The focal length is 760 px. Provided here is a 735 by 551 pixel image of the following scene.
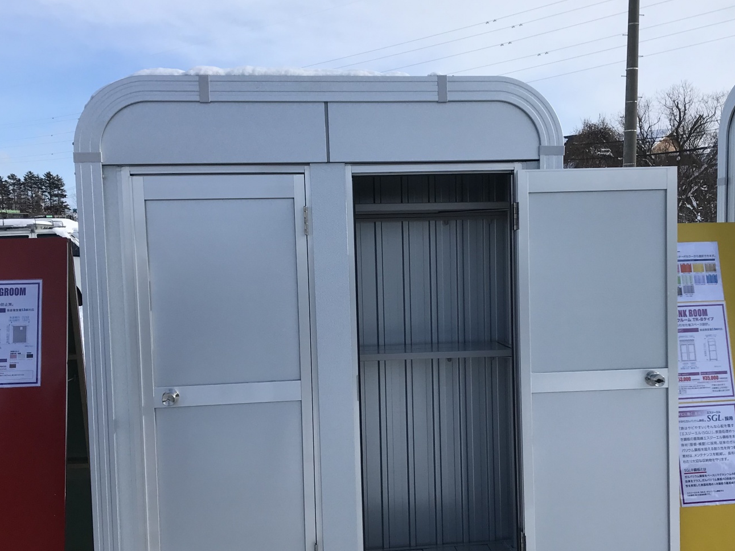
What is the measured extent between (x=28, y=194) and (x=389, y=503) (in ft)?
124

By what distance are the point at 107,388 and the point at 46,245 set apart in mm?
662

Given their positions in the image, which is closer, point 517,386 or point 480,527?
point 517,386

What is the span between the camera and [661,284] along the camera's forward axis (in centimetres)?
277

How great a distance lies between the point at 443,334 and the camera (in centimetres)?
370

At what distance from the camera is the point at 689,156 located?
20267mm

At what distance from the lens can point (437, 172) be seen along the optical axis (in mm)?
2892

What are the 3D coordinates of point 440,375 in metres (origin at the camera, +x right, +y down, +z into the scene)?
(0.36, 0.49, 3.69)

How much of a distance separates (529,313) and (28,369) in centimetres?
191

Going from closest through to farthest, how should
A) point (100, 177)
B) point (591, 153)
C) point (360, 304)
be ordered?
point (100, 177)
point (360, 304)
point (591, 153)

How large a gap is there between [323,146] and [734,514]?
227cm

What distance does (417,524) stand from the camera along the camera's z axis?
12.1ft

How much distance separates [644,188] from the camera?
2.74 m

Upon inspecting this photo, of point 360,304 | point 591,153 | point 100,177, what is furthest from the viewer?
point 591,153

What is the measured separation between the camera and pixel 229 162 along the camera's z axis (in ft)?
9.22

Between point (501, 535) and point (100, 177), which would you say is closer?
point (100, 177)

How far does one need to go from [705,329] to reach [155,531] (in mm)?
2382

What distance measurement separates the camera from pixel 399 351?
3.47 metres

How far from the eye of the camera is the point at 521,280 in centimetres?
271

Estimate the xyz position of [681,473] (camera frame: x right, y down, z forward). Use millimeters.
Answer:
(1330, 837, 3083)

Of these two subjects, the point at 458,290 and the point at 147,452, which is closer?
the point at 147,452

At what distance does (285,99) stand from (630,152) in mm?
7512

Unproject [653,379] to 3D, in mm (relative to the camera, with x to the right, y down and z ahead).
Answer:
(1086, 395, 2788)
